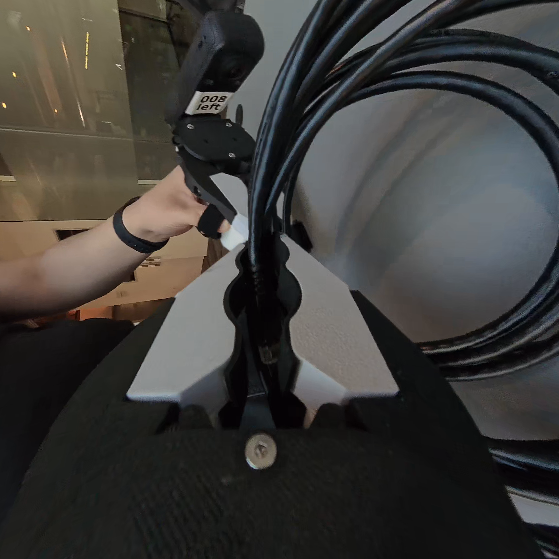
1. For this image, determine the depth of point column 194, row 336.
79 mm
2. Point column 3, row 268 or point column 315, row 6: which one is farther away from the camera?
point column 3, row 268
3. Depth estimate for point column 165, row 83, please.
3680 mm
